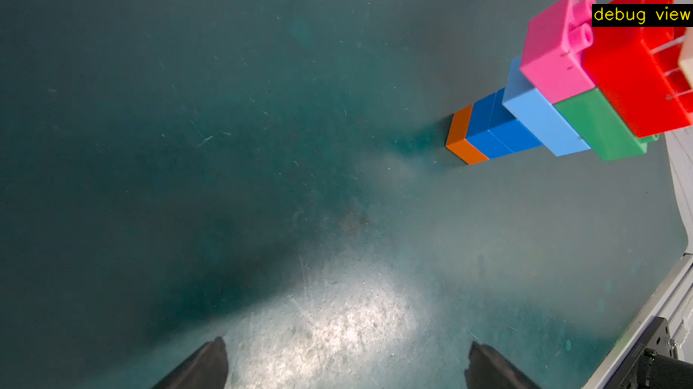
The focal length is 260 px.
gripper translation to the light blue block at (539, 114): Right: 10.8 cm; up: 7.2 cm; forward: 9.1 cm
